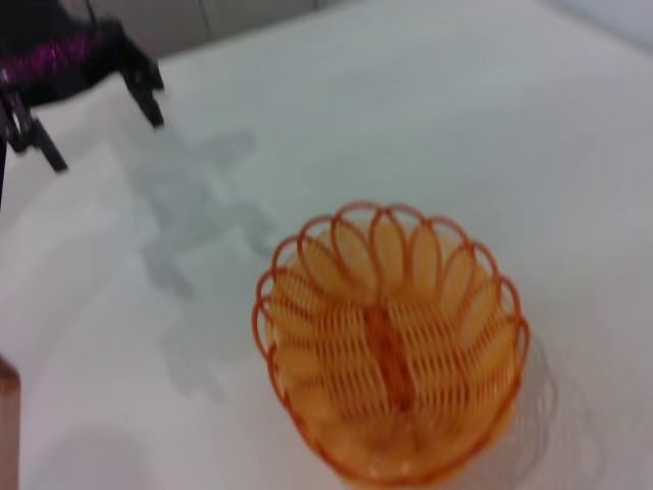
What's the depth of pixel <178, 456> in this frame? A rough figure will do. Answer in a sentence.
Pixel <178, 456> sits about 34 cm away.
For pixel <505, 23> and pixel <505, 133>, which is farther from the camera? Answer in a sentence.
Pixel <505, 23>, it's more distant.
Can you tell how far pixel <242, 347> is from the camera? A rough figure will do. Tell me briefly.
Roughly 39 cm.
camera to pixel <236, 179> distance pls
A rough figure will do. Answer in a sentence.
I'd say 54 cm.
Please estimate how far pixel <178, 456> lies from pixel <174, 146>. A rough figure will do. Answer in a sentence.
It's about 34 cm.
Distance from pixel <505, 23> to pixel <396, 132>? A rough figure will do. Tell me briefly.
Just about 24 cm.
